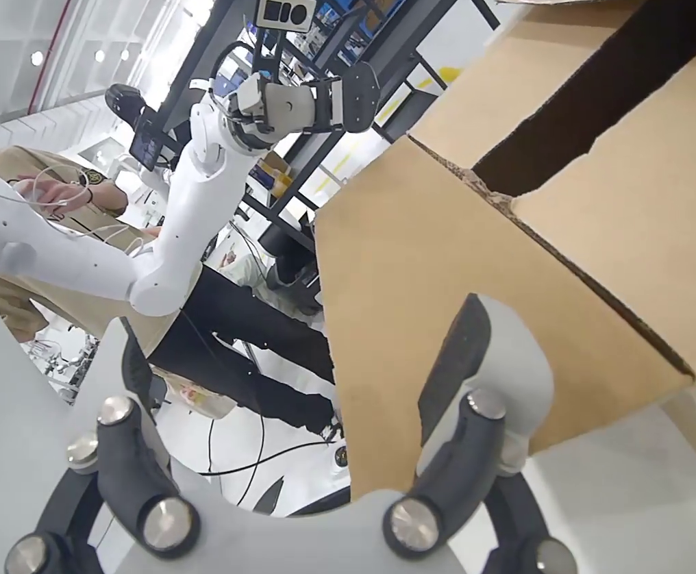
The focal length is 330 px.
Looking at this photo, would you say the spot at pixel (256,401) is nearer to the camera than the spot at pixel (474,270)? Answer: No
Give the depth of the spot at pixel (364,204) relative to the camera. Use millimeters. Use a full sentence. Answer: The z-distance from the camera to the spot at pixel (364,204) is 304 millimetres.
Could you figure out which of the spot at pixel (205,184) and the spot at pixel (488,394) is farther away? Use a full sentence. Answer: Of the pair the spot at pixel (205,184) and the spot at pixel (488,394), the one farther out is the spot at pixel (205,184).
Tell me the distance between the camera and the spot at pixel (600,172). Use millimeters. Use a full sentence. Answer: The distance between the lens and the spot at pixel (600,172) is 158 millimetres.
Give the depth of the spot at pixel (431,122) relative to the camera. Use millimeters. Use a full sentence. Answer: Looking through the camera, the spot at pixel (431,122) is about 291 millimetres away.
